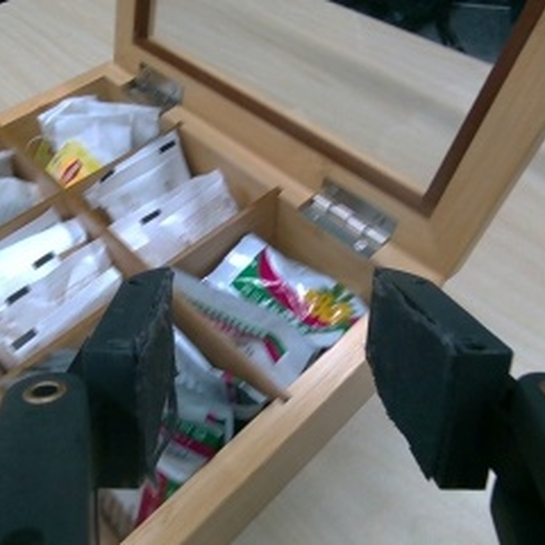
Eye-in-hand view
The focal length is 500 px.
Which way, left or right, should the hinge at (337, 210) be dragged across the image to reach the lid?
right
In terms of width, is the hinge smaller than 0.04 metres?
Yes.
